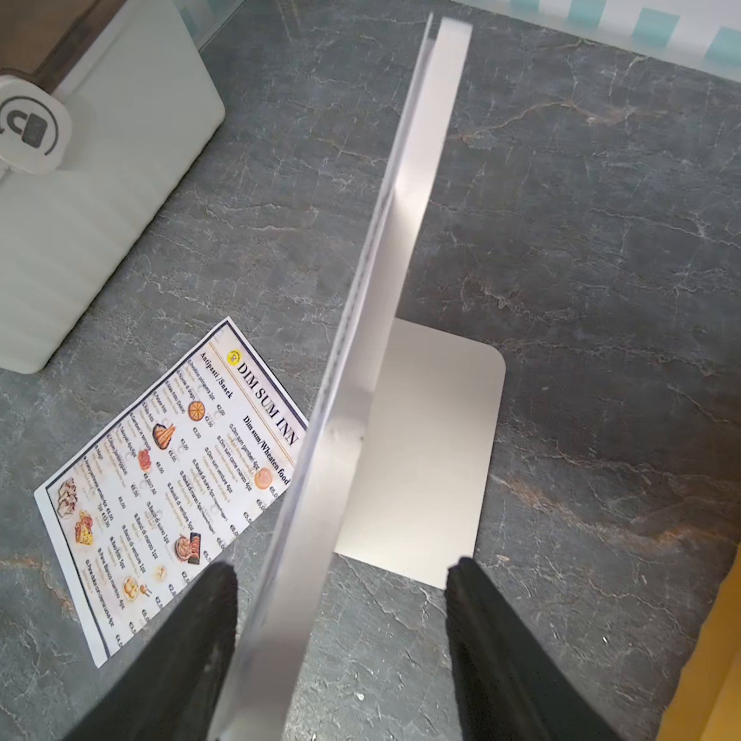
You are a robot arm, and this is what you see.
I'm curious how long the paper is. Round it. -> I'd put the paper at 21 centimeters.
